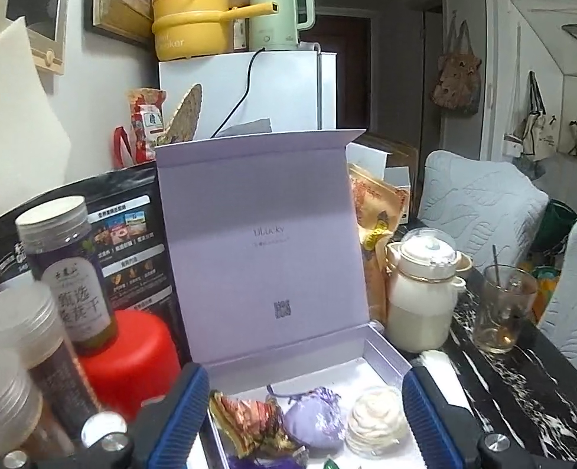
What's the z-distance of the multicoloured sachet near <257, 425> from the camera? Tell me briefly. About 31.3 centimetres from the camera.
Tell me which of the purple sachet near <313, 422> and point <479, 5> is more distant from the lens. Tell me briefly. Point <479, 5> lies farther out.
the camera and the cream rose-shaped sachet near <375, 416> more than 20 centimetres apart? Yes
